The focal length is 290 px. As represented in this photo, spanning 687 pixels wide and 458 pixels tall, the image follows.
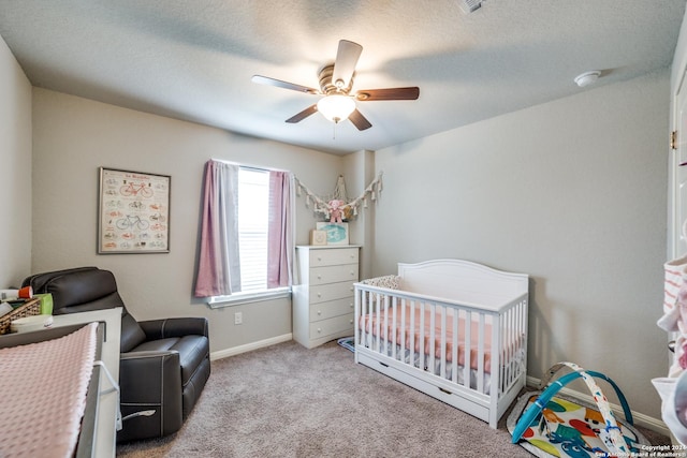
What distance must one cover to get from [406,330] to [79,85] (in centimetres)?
314

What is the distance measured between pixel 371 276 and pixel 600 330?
2299 millimetres

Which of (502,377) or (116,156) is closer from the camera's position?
(502,377)

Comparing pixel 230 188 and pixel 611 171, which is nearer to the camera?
pixel 611 171

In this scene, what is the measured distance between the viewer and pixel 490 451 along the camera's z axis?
1707 mm

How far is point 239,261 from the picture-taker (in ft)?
10.2

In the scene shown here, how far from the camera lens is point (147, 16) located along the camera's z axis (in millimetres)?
1451

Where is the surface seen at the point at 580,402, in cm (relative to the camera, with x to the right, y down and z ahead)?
(179, 131, 218)

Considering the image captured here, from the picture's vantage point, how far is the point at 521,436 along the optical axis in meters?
1.75

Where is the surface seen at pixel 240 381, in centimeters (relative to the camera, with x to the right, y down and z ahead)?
(-88, 131, 249)

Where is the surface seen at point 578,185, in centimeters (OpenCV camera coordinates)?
(181, -34, 223)

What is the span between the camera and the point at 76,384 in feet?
2.12

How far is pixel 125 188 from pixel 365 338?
2537 millimetres

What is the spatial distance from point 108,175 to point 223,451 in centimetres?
227

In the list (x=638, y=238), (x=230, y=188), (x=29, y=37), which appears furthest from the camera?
(x=230, y=188)

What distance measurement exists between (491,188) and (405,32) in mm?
1708

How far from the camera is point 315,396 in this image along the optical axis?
89.5 inches

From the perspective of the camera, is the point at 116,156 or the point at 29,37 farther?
the point at 116,156

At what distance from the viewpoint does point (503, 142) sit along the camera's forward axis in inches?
103

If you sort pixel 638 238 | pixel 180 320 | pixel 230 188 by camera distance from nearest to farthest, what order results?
pixel 638 238 < pixel 180 320 < pixel 230 188

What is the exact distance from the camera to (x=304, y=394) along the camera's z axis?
2301mm

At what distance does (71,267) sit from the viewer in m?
2.27

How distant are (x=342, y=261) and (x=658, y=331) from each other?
2.67 m
